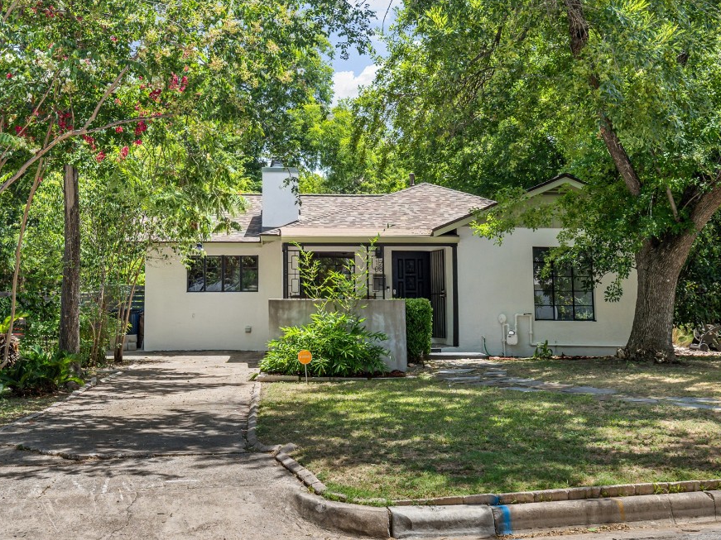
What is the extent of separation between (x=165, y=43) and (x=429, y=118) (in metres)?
4.89

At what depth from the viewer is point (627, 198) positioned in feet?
47.1

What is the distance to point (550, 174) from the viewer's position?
90.0 feet

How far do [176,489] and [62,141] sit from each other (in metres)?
5.19

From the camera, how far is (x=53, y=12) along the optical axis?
948 cm

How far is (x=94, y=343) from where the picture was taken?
1538 cm

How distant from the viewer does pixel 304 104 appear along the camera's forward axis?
437 inches

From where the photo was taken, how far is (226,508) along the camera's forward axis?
573 cm

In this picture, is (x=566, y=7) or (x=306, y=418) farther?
(x=566, y=7)

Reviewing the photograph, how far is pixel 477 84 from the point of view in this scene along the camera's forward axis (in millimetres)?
12447

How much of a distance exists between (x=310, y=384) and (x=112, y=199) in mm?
5571

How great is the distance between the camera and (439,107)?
12.4 meters

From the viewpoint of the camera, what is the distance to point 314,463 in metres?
6.68

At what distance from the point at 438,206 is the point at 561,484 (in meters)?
15.2

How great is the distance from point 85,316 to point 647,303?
10886 mm

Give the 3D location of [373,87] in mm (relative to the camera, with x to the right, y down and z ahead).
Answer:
(222, -3032, 12610)

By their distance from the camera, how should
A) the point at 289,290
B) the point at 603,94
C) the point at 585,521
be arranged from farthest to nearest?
the point at 289,290
the point at 603,94
the point at 585,521

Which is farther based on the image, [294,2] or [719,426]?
[294,2]

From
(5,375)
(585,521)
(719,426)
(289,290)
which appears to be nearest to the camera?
(585,521)

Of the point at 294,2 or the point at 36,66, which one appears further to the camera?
the point at 294,2

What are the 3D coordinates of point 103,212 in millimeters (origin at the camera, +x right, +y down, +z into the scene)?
(-4997, -1111, 14879)

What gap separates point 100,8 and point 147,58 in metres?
0.85

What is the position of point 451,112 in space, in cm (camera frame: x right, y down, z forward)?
(148, -256, 1235)
